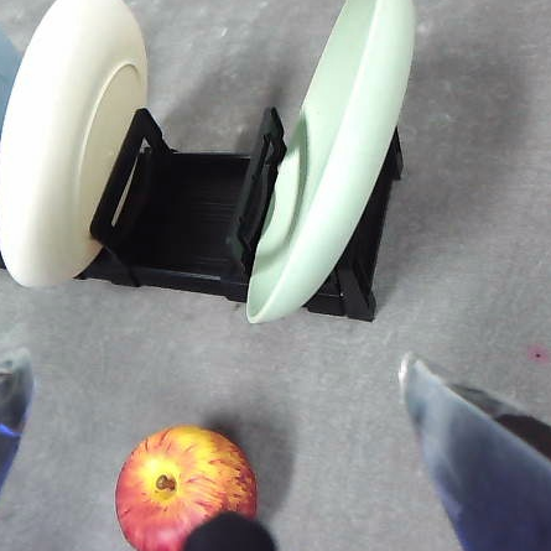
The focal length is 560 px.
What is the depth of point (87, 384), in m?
0.40
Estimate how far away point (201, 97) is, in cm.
49.3
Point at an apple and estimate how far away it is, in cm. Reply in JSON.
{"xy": [182, 488], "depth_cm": 28.2}
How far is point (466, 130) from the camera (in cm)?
38.3
